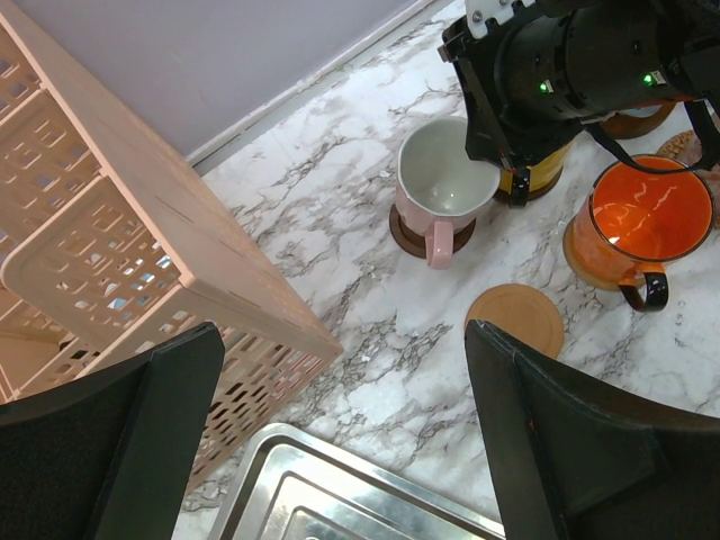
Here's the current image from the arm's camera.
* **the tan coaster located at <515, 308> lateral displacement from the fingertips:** Right 15.4 centimetres
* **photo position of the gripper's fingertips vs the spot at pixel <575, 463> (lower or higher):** Higher
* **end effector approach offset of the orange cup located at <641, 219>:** 21.8 centimetres
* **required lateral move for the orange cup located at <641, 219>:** Right
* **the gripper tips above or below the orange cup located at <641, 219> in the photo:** Below
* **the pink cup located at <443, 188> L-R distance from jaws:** Right 8.0 centimetres
